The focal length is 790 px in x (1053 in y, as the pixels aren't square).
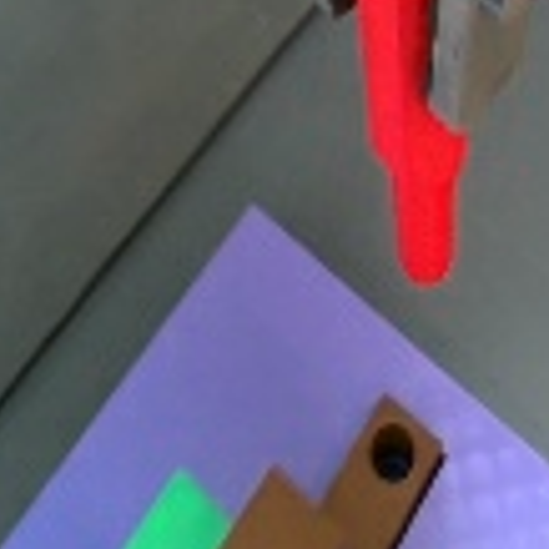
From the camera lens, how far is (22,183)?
0.430 m

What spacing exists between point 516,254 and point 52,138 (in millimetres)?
257

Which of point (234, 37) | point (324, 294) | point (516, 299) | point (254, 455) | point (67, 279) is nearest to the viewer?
point (254, 455)

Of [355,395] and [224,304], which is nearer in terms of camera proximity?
[355,395]

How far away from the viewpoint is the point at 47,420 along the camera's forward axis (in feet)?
1.410

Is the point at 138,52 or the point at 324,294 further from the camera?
the point at 138,52

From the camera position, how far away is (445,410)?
0.343m

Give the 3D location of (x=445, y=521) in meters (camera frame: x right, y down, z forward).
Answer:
(0.071, 0.076, 0.325)

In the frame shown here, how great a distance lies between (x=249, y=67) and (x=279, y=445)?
0.208 m

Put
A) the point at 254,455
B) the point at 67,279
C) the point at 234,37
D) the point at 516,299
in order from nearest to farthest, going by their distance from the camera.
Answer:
1. the point at 254,455
2. the point at 516,299
3. the point at 67,279
4. the point at 234,37

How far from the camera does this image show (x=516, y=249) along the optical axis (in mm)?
427

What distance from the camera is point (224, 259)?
0.387 meters

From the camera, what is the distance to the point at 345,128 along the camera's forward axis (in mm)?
475

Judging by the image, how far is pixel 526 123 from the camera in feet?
1.503

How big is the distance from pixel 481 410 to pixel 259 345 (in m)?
0.102

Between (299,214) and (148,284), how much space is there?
89mm

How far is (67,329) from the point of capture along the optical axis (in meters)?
0.449

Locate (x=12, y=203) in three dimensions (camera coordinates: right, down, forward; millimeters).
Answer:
(-136, -29, 428)

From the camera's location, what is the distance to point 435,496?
0.330 m

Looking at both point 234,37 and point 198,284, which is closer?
point 198,284

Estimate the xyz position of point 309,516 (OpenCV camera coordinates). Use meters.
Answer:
(0.012, 0.057, 0.254)

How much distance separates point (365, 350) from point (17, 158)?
202 millimetres

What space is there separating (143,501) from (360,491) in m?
0.092
